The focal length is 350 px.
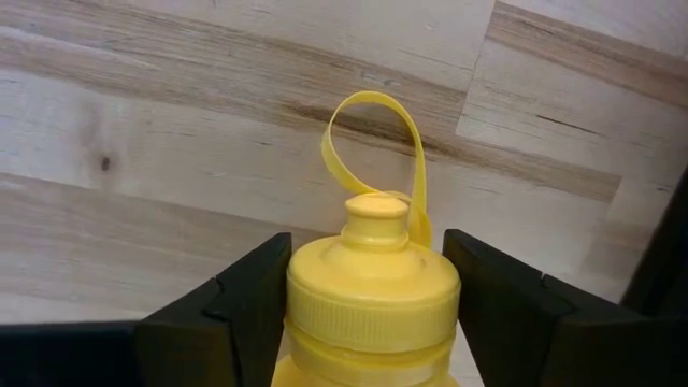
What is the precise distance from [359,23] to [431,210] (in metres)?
0.068

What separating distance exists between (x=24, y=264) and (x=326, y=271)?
11.1 centimetres

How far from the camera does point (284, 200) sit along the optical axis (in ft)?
0.400

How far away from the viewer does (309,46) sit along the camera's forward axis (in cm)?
10.8

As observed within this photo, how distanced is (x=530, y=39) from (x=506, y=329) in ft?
0.305

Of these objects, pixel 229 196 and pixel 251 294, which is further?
pixel 229 196

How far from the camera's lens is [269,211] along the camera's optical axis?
0.402 feet

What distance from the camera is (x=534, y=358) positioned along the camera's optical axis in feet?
0.211

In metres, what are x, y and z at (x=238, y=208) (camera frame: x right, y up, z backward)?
(-0.036, -0.006, -0.121)

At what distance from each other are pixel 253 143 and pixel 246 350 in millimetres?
68

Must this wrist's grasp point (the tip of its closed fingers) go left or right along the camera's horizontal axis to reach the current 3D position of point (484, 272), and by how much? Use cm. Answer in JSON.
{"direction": "right", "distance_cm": 2.2}

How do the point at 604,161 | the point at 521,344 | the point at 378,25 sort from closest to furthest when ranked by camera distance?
the point at 521,344, the point at 378,25, the point at 604,161

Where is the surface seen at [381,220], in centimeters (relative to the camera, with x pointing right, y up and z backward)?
(1.0, -0.7, -8.8)

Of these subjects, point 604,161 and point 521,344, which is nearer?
point 521,344

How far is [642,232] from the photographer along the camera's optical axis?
5.52 inches

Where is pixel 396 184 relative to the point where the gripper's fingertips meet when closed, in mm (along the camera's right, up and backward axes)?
(8, 21, -15)

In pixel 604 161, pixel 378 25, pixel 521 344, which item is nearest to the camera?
pixel 521 344

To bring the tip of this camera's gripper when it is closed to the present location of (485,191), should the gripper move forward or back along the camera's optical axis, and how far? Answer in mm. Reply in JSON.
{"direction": "forward", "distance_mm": 19}

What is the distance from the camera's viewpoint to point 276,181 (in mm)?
120

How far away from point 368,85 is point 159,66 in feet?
0.212

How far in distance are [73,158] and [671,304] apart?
22.1cm

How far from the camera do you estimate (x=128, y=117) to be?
0.358 ft

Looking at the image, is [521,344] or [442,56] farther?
[442,56]

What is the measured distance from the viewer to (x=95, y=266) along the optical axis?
12.2 centimetres

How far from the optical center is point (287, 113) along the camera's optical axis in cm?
11.4

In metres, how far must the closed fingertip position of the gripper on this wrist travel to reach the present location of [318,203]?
0.027

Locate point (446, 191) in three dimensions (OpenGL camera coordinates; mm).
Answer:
(38, 0, -127)
